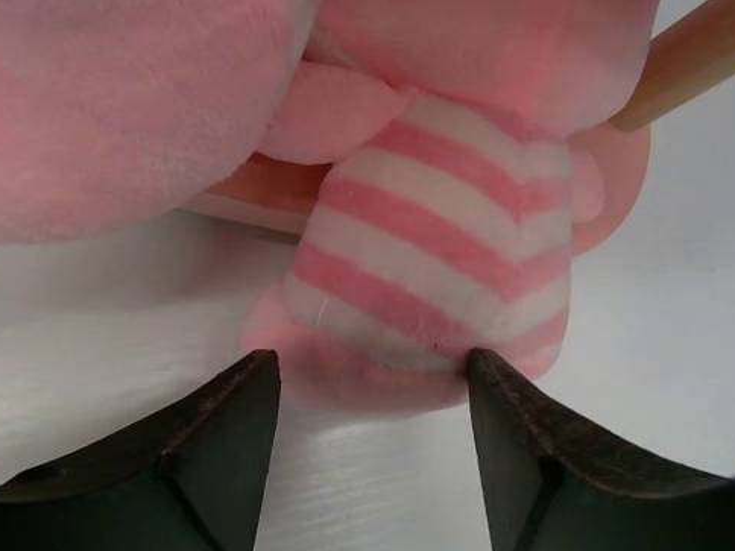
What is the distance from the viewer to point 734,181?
1.116 ft

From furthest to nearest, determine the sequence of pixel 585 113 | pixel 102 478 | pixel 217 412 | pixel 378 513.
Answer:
1. pixel 378 513
2. pixel 585 113
3. pixel 217 412
4. pixel 102 478

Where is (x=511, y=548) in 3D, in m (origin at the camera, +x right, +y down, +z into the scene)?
(0.023, 0.044, 0.093)

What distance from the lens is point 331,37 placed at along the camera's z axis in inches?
5.91

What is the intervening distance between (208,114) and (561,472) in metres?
0.076

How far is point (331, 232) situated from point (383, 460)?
3.70 inches

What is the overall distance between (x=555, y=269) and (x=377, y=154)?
54 mm

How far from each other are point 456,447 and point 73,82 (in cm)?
17.4

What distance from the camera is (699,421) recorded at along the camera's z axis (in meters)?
0.275

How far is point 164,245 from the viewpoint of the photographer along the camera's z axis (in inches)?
7.55

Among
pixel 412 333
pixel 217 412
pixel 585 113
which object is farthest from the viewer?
pixel 585 113

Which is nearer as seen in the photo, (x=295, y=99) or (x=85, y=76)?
(x=85, y=76)

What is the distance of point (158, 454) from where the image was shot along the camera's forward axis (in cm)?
8.3

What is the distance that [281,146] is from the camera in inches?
5.93

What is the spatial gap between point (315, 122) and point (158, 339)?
8.5 cm

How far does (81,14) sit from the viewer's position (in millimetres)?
82

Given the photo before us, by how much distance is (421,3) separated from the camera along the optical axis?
14.5cm

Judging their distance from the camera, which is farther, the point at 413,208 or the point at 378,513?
the point at 378,513

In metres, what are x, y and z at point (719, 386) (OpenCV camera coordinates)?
(0.178, 0.056, 0.288)

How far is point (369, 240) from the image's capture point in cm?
14.1

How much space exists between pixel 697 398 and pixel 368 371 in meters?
0.214

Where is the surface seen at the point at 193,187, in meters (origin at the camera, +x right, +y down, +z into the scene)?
(-0.032, -0.016, 0.111)

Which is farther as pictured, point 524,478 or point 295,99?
point 295,99
